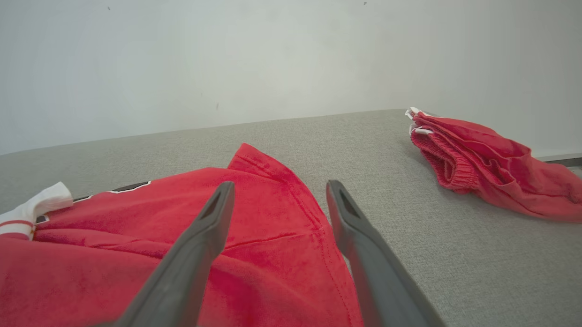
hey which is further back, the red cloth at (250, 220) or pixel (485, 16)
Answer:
Pixel (485, 16) lies farther out.
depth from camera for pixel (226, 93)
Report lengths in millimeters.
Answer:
The camera is 616 millimeters from pixel (226, 93).
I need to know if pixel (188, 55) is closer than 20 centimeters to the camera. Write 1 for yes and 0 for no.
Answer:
0
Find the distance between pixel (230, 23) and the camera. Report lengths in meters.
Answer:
Depth: 0.547 meters.
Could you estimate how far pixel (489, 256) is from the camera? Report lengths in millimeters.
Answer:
Close to 188 millimeters.
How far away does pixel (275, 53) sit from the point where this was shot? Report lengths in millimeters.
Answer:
Estimated at 582 millimeters.
